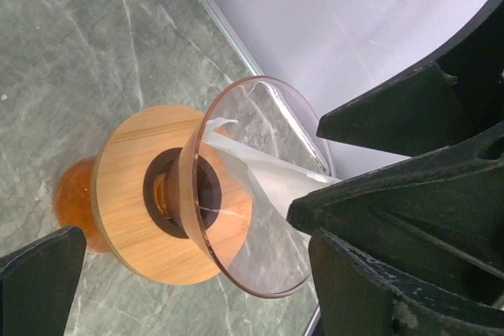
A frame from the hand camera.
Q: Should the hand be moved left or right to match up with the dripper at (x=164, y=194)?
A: left
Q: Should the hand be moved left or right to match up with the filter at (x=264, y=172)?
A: right
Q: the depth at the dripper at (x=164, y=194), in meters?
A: 0.252 m
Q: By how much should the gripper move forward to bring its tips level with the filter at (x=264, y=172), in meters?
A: 0.041 m
